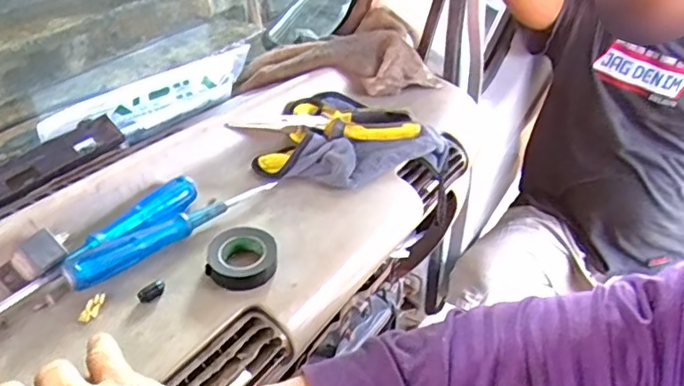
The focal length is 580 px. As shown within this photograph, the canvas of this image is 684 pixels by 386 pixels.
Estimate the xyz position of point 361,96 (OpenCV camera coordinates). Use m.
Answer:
(0.023, -0.112, 0.666)

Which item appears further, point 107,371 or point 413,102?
point 413,102

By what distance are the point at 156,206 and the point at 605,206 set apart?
103.0 cm

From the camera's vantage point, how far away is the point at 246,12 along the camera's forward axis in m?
2.21

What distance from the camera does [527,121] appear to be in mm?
1146

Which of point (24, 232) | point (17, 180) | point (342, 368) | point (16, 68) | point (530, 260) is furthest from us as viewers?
point (16, 68)

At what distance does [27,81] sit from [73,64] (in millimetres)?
155

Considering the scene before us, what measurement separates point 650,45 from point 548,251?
1.460ft

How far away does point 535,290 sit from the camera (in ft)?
3.89

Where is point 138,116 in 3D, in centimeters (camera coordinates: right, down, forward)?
(-20.8, -7.8, 58.8)

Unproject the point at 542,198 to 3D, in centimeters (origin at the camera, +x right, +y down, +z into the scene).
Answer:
(44.4, 1.3, 127.4)

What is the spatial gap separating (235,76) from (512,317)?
45.0 centimetres

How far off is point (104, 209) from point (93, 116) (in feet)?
0.35

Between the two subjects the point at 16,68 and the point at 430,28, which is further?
the point at 16,68

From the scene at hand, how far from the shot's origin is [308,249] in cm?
49.9

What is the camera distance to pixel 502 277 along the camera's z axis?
1102 millimetres

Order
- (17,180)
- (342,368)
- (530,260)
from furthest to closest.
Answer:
(530,260), (17,180), (342,368)

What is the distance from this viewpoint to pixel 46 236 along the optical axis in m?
0.44

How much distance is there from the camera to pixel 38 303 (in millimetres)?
430

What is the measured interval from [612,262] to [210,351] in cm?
104.0

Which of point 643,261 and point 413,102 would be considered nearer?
point 413,102

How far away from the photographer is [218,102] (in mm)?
658

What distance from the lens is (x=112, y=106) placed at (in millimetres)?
564
